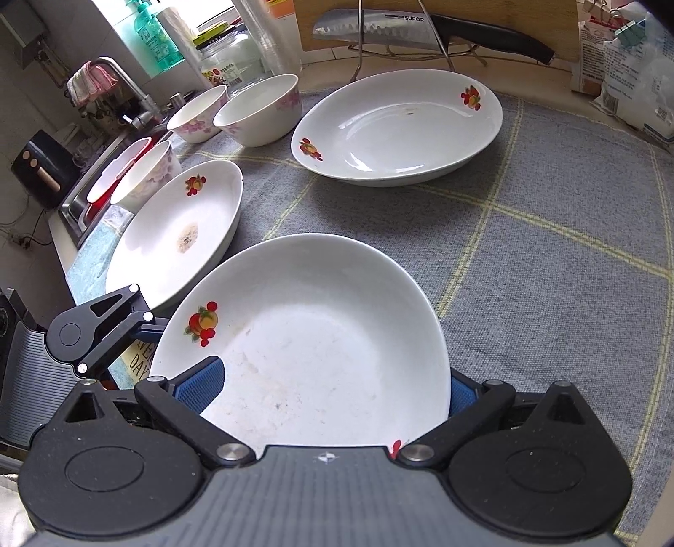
I'd like the distance from the camera to the point at (x=94, y=208). A rough figure will do. Reply in plain English.

Its depth is about 59cm.

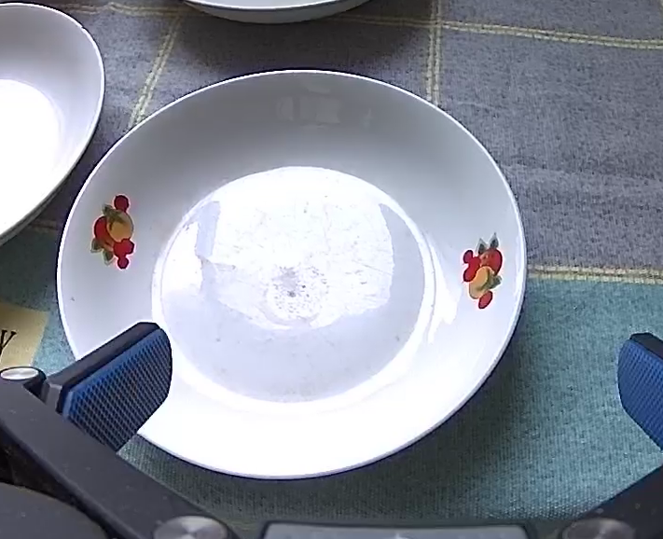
I'd like the distance from the camera to the point at (x=505, y=158). A rough figure will do. Reply in plain English.

Its depth is about 31cm.

